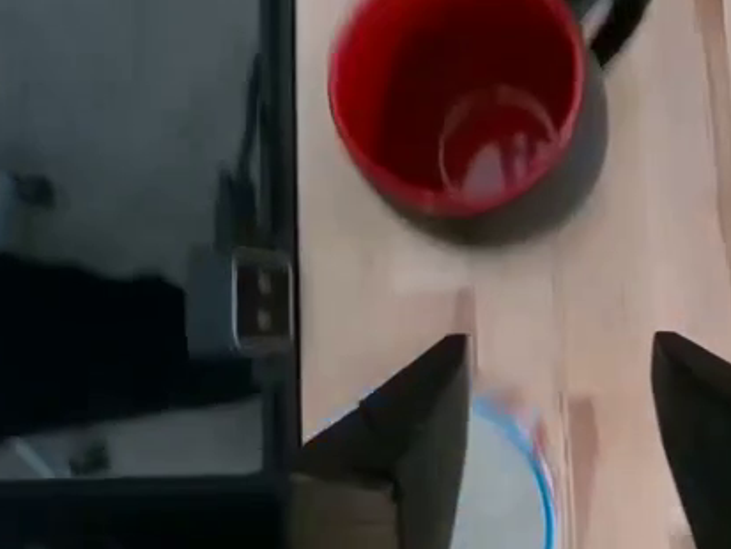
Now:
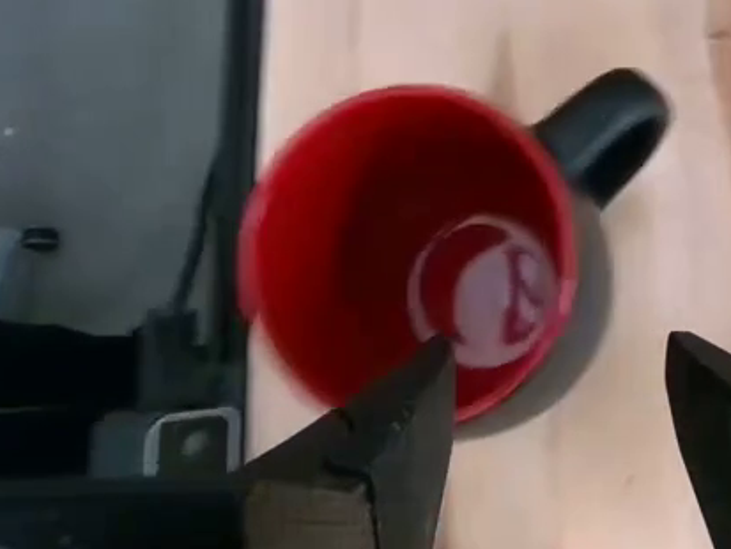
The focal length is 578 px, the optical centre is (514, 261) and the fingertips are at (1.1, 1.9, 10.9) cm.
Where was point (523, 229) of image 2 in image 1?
[532, 97]
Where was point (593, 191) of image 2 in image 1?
[596, 53]
